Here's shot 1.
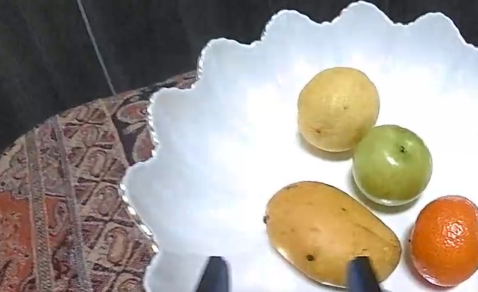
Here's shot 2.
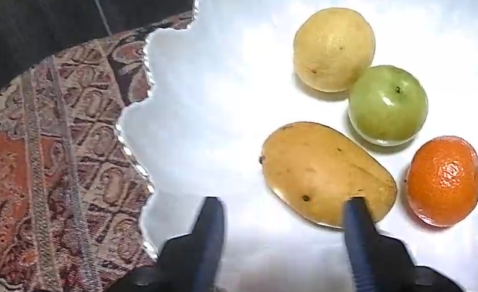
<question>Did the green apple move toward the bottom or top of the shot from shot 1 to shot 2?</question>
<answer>top</answer>
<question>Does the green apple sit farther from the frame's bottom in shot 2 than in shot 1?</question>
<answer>yes</answer>
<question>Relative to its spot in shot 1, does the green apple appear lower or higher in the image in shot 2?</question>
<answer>higher</answer>
